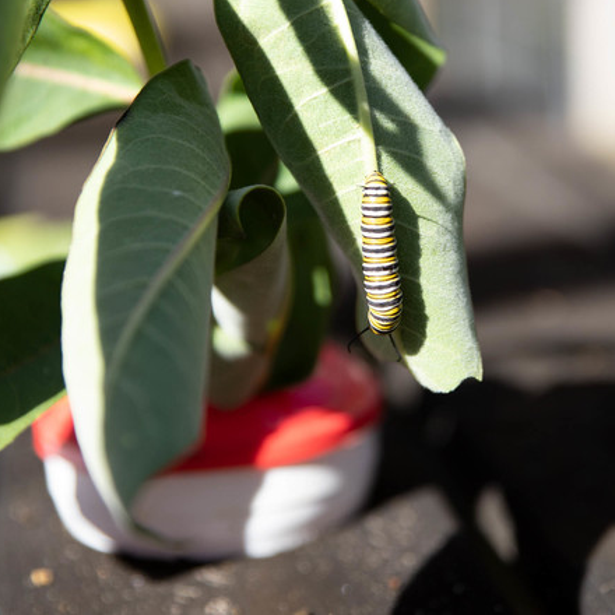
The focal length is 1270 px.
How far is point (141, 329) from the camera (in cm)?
24.7
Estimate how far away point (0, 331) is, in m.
0.32
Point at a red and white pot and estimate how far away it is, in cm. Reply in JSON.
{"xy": [236, 471], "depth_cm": 35.1}
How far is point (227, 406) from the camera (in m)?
0.36
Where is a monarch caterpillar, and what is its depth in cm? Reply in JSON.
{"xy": [379, 260], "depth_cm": 28.0}
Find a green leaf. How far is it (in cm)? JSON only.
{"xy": [143, 284], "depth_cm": 25.3}
